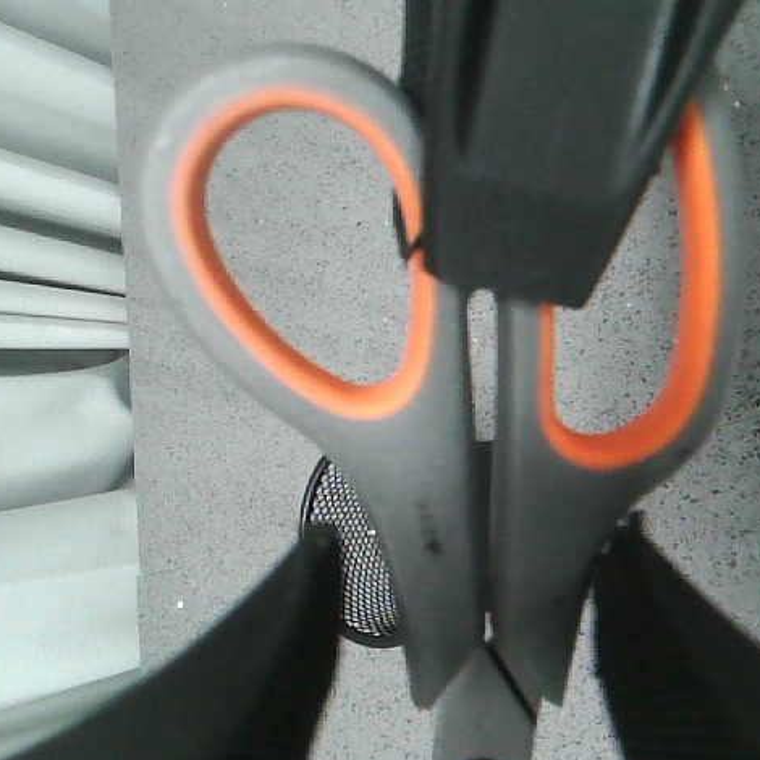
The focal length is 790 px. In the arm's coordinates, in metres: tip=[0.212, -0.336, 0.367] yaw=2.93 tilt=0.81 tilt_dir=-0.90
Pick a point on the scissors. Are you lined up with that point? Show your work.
Scissors: at (442, 487)
Spot straight below the gripper: (470, 582)
Offset right in the picture ≈ 0.010 m (as if seen from straight overhead; perspective puts the point's pixel left of the landing spot)
Offset up in the picture ≈ 0.014 m
Picture right, in the arm's axes = (cos(yaw), sin(yaw)) = (cos(2.93), sin(2.93)) = (-0.978, 0.210)
Picture up, in the arm's axes = (-sin(yaw), cos(yaw)) = (-0.210, -0.978)
Move = offset right × picture right + offset up × picture up = 0.010 × (-0.978, 0.210) + 0.014 × (-0.210, -0.978) = (-0.013, -0.012) m
Target = tip + move = (0.212, -0.336) + (-0.013, -0.012) = (0.199, -0.348) m
Distance to move = √((-0.013)² + (-0.012)²) = 0.018 m
Lined up (within 0.02 m)? 0.018 < 0.02, so yes
